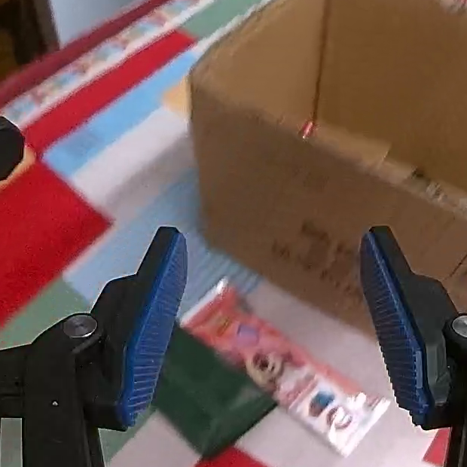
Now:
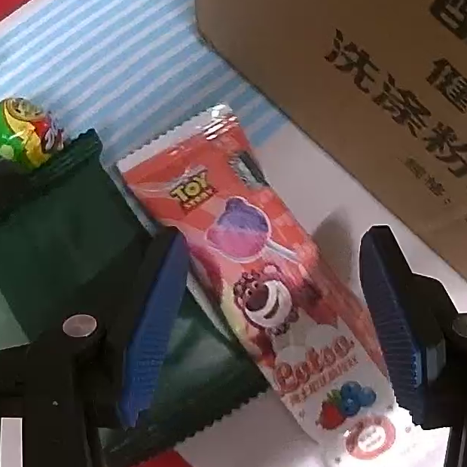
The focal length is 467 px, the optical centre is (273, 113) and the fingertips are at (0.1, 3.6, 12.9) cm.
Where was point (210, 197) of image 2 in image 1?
[230, 324]
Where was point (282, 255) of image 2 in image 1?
[271, 343]
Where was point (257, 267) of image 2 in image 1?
[261, 350]
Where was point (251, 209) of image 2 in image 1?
[251, 325]
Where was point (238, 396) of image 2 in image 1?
[265, 411]
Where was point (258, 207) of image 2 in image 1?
[255, 324]
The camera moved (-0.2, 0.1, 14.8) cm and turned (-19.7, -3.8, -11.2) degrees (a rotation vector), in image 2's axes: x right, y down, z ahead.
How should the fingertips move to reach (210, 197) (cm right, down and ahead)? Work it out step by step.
Same point in image 1: (230, 324)
Lens distortion: too large to triangulate
Depth ≈ 13.1 cm
Right of the camera = (x - centre x) · depth / focal length = (210 - 273) · 13.1 / 467 = -1.8 cm
Down from the camera = (y - centre y) · depth / focal length = (197 - 113) · 13.1 / 467 = 2.4 cm
From the fingertips = (right, down, depth) - fingertips = (-1.8, 2.4, 13.1) - (0.1, 3.6, 12.9) = (-1.9, -1.2, 0.2) cm
Between the fingers? maybe
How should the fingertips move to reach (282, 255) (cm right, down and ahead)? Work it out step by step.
Same point in image 1: (271, 343)
Lens distortion: too large to triangulate
Depth ≈ 12.5 cm
Right of the camera = (x - centre x) · depth / focal length = (282 - 273) · 12.5 / 467 = 0.2 cm
Down from the camera = (y - centre y) · depth / focal length = (255 - 113) · 12.5 / 467 = 3.8 cm
From the fingertips = (right, down, depth) - fingertips = (0.2, 3.8, 12.5) - (0.1, 3.6, 12.9) = (0.1, 0.2, -0.4) cm
Between the fingers? yes
